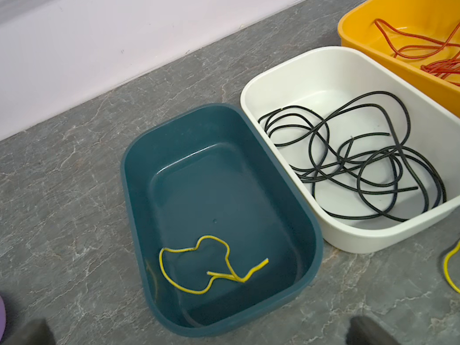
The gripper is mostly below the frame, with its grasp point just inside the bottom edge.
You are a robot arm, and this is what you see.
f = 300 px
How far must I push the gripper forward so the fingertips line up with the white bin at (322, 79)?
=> 36.7 centimeters
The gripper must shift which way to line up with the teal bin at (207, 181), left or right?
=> right
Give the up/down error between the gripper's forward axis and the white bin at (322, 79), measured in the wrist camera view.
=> up: 0.4 centimeters
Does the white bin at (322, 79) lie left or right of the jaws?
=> right
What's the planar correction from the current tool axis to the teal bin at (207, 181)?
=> right: 2.2 centimeters / down: 10.5 centimeters
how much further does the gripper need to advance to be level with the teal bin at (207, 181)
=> 28.5 centimeters
